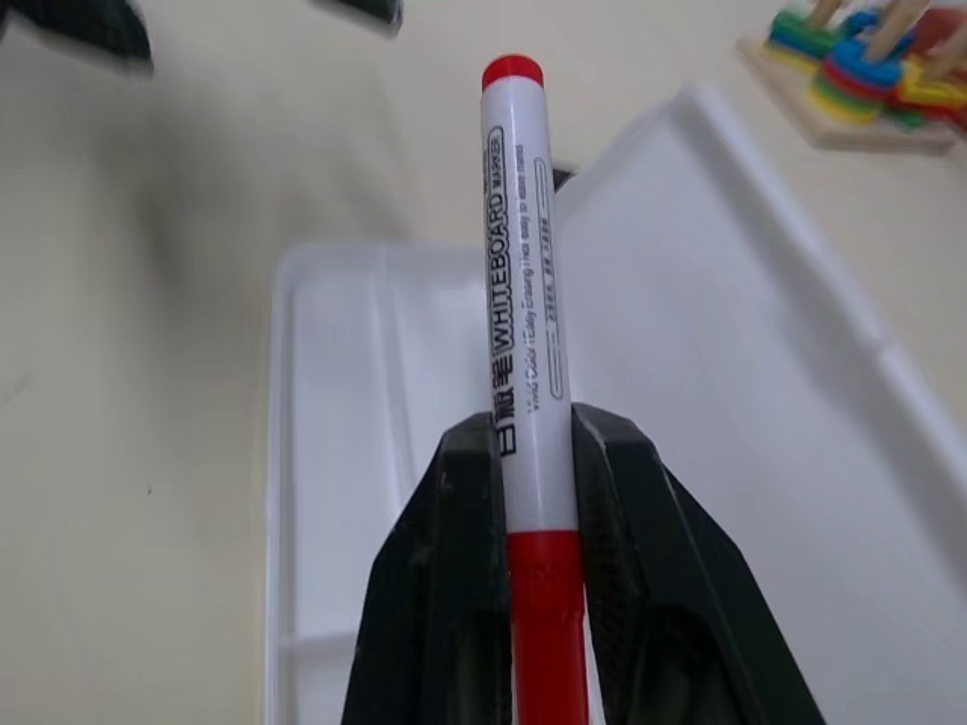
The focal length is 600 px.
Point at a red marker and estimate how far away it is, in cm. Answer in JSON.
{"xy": [529, 355], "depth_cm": 9.5}
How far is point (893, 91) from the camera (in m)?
0.446
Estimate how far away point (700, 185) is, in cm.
17.3
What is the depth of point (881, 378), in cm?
12.4
